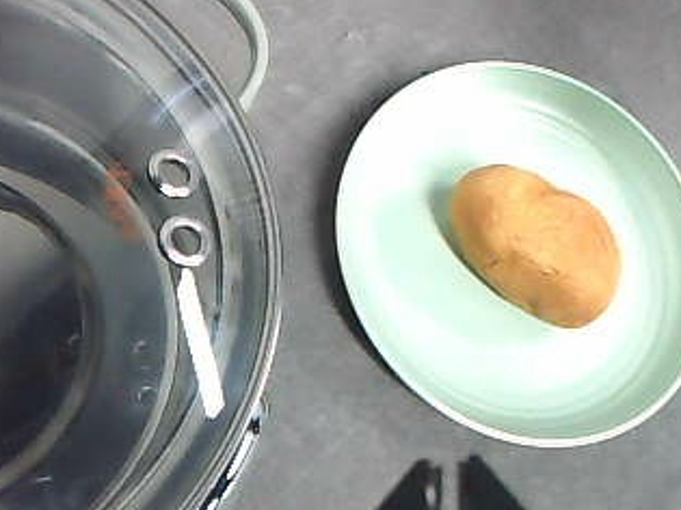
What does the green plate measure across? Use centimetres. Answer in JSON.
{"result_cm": 20.7}
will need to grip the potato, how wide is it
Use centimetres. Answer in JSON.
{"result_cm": 6.0}
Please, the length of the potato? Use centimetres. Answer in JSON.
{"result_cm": 9.3}
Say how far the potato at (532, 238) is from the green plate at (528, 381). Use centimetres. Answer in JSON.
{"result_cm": 7.3}
